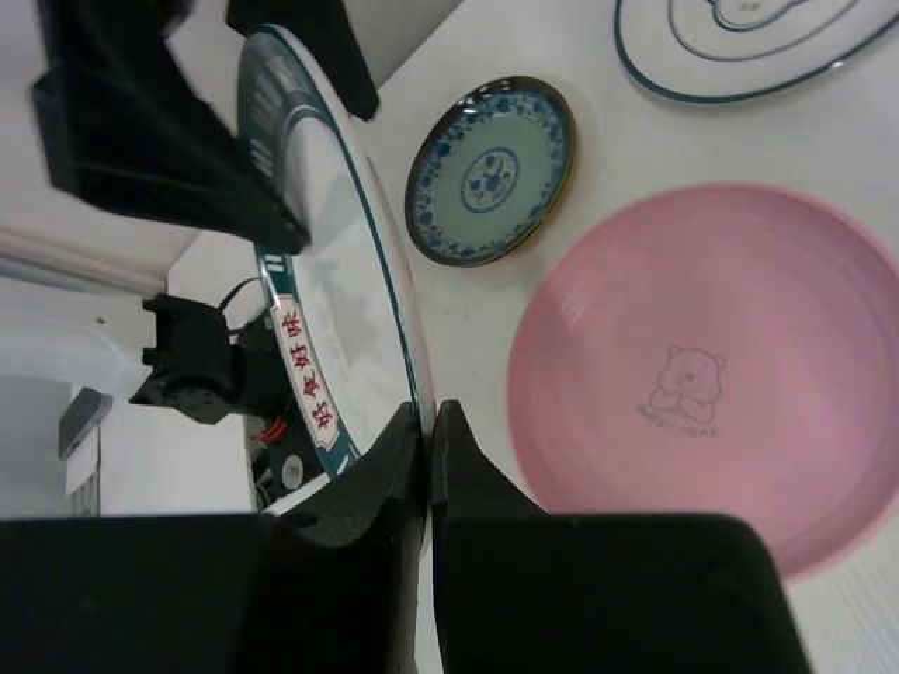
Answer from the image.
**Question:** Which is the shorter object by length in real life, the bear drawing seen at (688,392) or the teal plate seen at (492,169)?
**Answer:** The bear drawing

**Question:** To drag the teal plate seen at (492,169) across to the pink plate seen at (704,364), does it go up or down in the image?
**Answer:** Down

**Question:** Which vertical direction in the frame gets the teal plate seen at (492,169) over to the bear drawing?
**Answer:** Down

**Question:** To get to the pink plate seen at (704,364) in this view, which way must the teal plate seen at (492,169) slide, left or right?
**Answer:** Right

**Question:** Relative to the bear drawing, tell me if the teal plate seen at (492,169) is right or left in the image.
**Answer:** Left

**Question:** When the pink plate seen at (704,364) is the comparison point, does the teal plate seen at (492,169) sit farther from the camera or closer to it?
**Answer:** Farther

